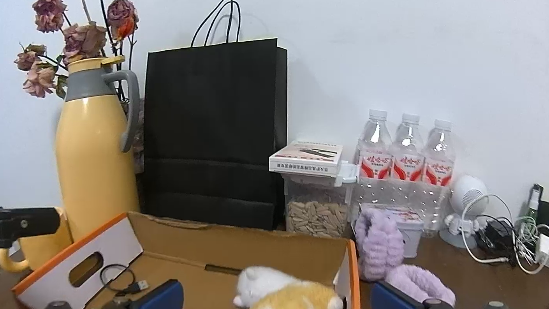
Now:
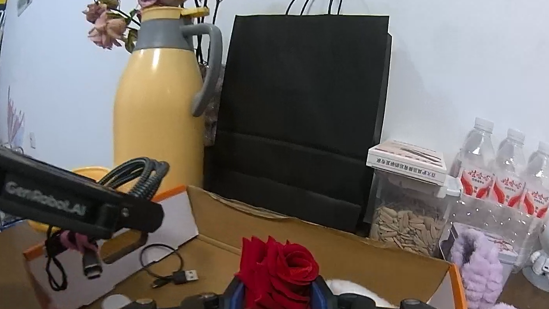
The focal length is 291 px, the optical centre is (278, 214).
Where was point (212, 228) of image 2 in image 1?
[153, 244]
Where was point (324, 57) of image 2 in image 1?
[225, 82]
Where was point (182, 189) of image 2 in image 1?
[123, 216]
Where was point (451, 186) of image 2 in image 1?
[348, 174]
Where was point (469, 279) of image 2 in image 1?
[370, 250]
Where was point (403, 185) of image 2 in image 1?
[304, 182]
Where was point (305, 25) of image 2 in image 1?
[207, 55]
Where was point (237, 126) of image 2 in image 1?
[161, 152]
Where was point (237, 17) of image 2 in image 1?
[150, 54]
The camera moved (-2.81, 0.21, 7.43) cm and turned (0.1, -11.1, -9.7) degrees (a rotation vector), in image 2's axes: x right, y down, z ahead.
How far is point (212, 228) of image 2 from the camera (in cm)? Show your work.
Same point in image 1: (153, 244)
Lens distortion: too large to triangulate
Depth by eye ≈ 36.1 cm
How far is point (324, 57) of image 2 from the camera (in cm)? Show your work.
Same point in image 1: (225, 82)
Lens distortion: too large to triangulate
Depth by eye ≈ 35.3 cm
